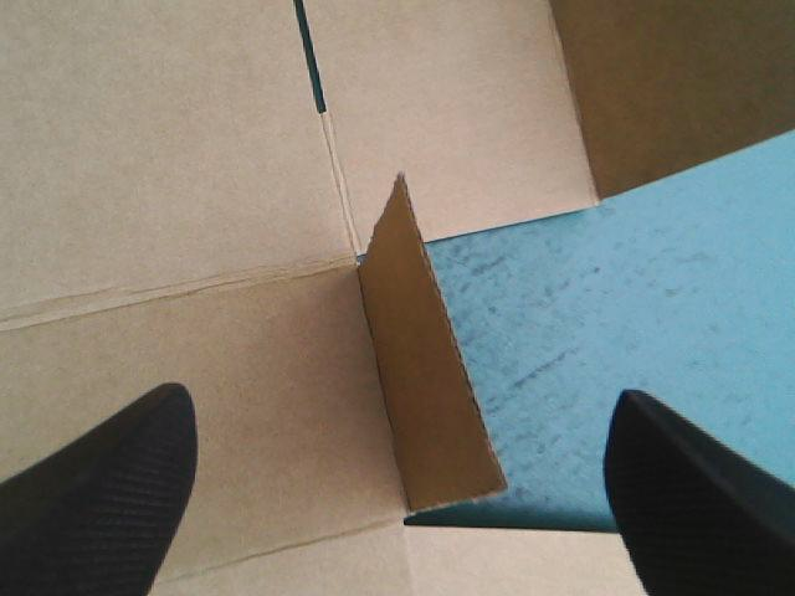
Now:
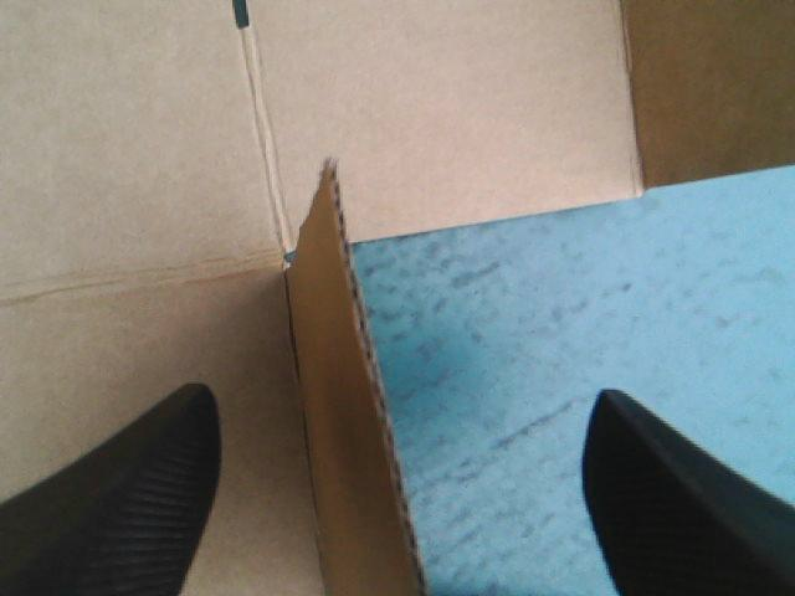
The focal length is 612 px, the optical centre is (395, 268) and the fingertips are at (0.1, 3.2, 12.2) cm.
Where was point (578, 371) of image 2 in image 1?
[567, 331]
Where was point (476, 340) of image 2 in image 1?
[492, 312]
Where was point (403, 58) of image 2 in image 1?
[427, 125]
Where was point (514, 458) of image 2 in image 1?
[526, 395]
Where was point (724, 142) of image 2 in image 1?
[642, 162]
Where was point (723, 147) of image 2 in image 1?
[647, 166]
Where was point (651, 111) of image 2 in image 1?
[597, 147]
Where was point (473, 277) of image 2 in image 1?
[487, 267]
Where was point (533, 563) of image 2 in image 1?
[547, 472]
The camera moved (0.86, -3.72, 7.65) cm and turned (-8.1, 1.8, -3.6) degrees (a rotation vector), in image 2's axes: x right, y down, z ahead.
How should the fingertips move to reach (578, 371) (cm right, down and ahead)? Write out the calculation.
Same point in image 1: (567, 331)
Lens distortion: small
Corrected for the turn = (567, 331) rotated by (8.1, -1.8, 3.6) degrees = (544, 254)
Parallax in y = 254 - 371 = -117 px
Pixels from centre = 254 - 268 = -14 px
Depth = (focal length * move down - pixels from centre * move ahead) / parallax = (612 * (-3.72) - (-14) * 7.65) / (-117) = (-2276.64 - (-107.1)) / (-117) = -2169.54 / (-117) = 18.5 cm
Right of the camera = (x - centre x) * depth / focal length = (578 - 395) * 18.5 / 612 = 5.5 cm
Down from the camera = (y - centre y) * depth / focal length = (371 - 268) * 18.5 / 612 = 3.1 cm
Offset = (right, down, depth) - fingertips = (5.5, 3.1, 18.5) - (0.1, 3.2, 12.2) = (5.4, -0.1, 6.3) cm
Would the fingertips close on that exact spot? no
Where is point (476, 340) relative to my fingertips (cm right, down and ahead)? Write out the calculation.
Same point in image 1: (492, 312)
Lens distortion: small
Corrected for the turn = (492, 312) rotated by (8.1, -1.8, 3.6) degrees = (472, 231)
Parallax in y = 231 - 340 = -109 px
Pixels from centre = 231 - 268 = -37 px
Depth = (focal length * move down - pixels from centre * move ahead) / parallax = (612 * (-3.72) - (-37) * 7.65) / (-109) = (-2276.64 - (-283.05)) / (-109) = -1993.59 / (-109) = 18.3 cm
Right of the camera = (x - centre x) * depth / focal length = (476 - 395) * 18.3 / 612 = 2.4 cm
Down from the camera = (y - centre y) * depth / focal length = (340 - 268) * 18.3 / 612 = 2.2 cm
Offset = (right, down, depth) - fingertips = (2.4, 2.2, 18.3) - (0.1, 3.2, 12.2) = (2.3, -1.0, 6.1) cm
Would the fingertips close on that exact spot? no
